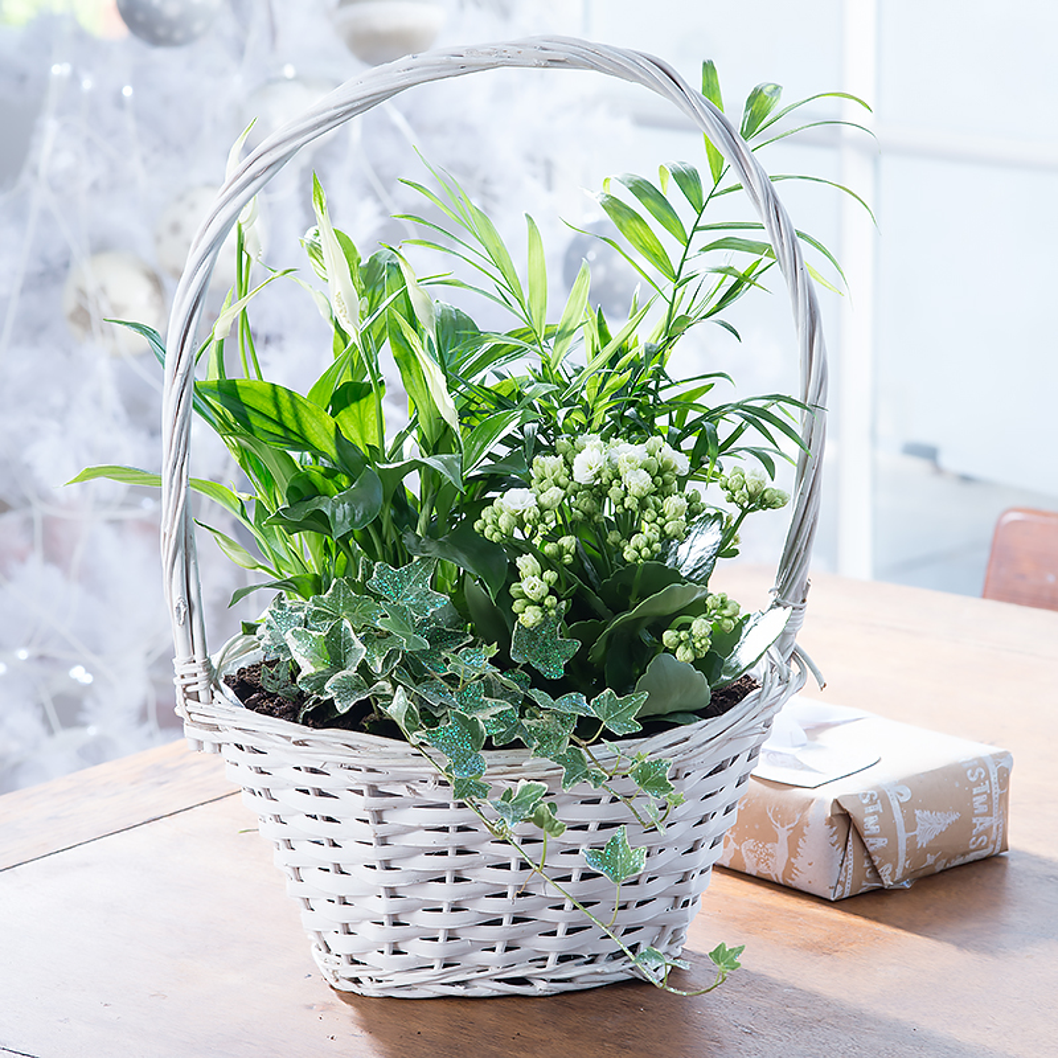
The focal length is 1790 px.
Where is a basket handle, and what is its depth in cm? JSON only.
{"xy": [363, 101], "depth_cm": 76.4}
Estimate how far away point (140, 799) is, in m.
1.03
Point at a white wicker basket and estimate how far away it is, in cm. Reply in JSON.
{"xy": [381, 792], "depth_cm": 74.8}
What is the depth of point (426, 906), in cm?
76.5
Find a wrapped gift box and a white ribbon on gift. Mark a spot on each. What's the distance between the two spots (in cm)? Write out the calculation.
Wrapped gift box: pixel (866, 804), depth ~ 87.3 cm
White ribbon on gift: pixel (815, 745), depth ~ 94.3 cm
Gap in the image plane ~ 2.5 cm
Depth gap = 94.3 - 87.3 = 7.0 cm
Distance = sqrt(gap in the image plane**2 + depth gap**2) = sqrt(2.5**2 + 7.0**2) = 7.4 cm
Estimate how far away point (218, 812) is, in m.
1.01
